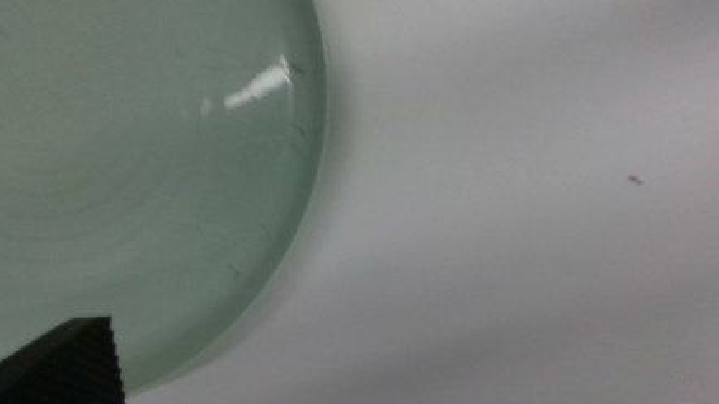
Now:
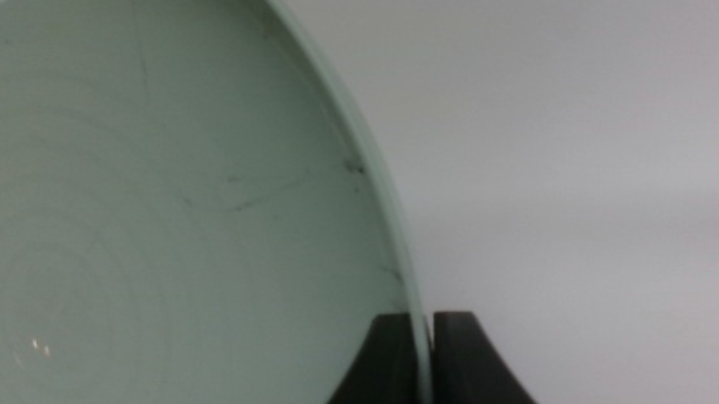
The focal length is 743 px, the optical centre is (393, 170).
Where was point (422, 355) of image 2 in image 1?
on the gripper
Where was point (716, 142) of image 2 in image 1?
out of view
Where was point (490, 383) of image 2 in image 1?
on the gripper
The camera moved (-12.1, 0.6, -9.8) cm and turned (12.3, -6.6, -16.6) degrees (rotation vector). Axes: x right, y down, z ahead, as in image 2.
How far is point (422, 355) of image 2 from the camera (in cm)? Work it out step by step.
In image 1: it moves with the camera, so can't triangulate
Depth by eye: about 10.2 cm
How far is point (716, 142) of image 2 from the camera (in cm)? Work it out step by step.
In image 1: out of view, so can't triangulate
Depth by eye: about 32.9 cm
